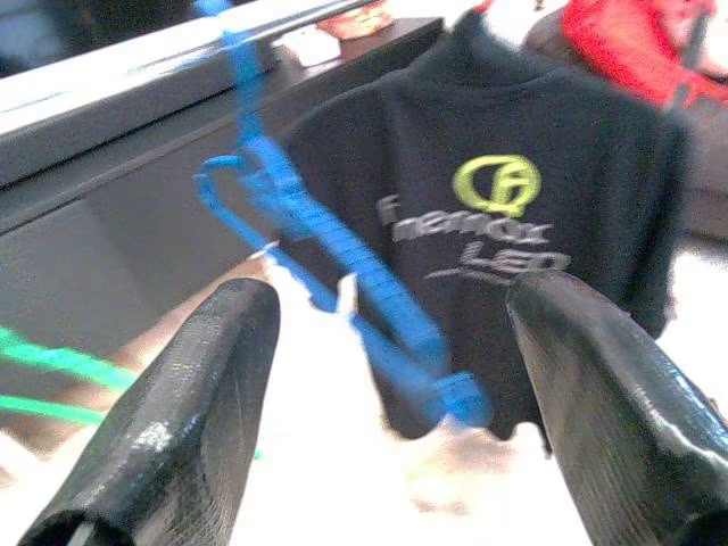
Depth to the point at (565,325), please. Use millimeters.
80
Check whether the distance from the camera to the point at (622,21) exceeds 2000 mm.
no
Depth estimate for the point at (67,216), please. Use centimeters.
83.0
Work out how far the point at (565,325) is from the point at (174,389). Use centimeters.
6.3
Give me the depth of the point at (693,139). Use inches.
14.3
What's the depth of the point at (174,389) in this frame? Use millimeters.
62
